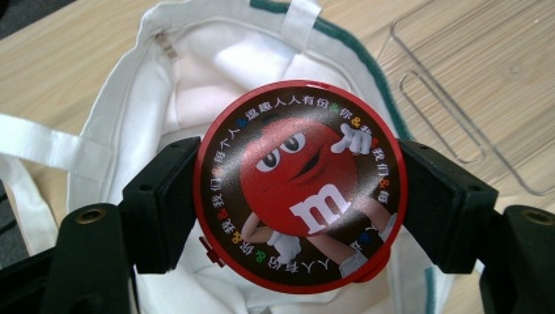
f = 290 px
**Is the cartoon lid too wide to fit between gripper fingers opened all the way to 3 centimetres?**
Yes

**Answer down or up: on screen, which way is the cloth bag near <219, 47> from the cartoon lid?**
Up

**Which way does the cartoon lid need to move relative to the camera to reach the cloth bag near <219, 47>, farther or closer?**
Farther

